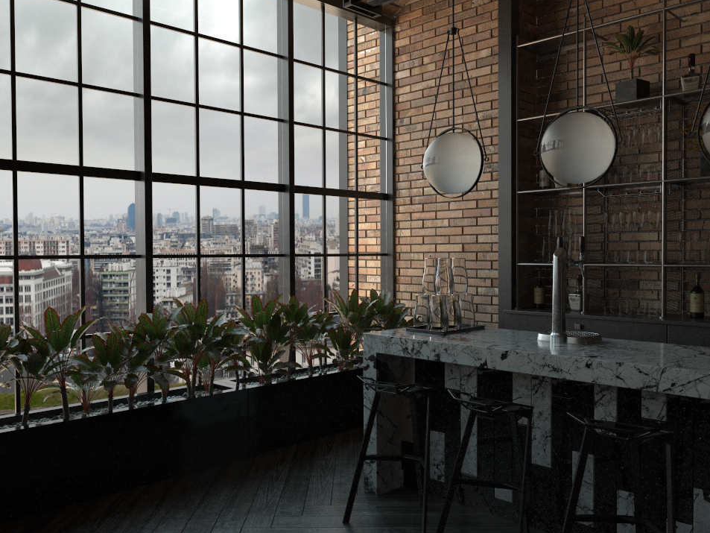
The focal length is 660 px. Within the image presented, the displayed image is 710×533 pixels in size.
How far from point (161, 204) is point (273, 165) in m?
1.03

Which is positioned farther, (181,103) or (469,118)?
(469,118)

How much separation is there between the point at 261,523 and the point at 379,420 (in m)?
0.83

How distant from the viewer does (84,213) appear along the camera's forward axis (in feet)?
13.7

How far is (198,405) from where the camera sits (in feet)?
13.5

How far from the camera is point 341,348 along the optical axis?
16.9 feet

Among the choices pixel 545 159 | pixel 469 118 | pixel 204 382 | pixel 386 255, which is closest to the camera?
pixel 545 159

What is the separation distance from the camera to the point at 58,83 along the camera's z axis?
405 centimetres

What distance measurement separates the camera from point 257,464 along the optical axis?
4227 millimetres

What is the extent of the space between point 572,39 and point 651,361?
11.2 ft

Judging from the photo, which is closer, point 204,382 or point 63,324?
point 63,324

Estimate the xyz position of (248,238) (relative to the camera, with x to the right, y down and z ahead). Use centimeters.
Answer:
(-82, -21, 506)

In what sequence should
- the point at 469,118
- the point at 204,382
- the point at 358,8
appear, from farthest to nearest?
the point at 469,118 > the point at 204,382 > the point at 358,8

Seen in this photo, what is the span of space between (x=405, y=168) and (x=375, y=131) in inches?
17.2

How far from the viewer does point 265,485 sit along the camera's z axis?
12.6 ft

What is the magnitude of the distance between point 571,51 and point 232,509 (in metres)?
4.24

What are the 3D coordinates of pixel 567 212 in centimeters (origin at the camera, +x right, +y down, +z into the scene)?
(164, -41, 509)

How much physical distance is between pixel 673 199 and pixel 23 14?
4335 mm

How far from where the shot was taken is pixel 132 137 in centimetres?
439

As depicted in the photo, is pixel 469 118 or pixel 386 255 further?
pixel 386 255

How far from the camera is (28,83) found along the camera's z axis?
393cm

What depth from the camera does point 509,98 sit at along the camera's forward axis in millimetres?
5223

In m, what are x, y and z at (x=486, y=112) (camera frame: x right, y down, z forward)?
(1.08, -1.26, 5.39)
